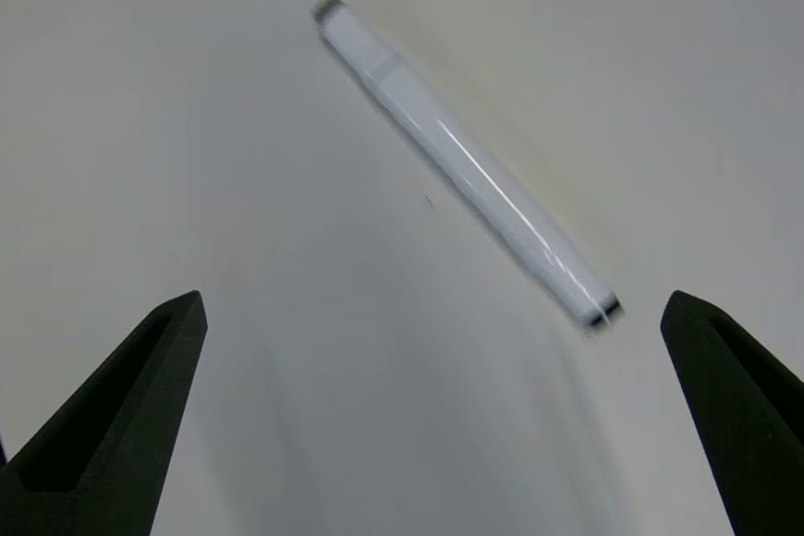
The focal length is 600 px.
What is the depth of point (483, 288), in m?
0.227
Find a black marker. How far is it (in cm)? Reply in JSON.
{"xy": [464, 161], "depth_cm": 23.2}
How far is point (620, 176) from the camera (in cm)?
22.7
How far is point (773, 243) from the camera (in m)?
0.221
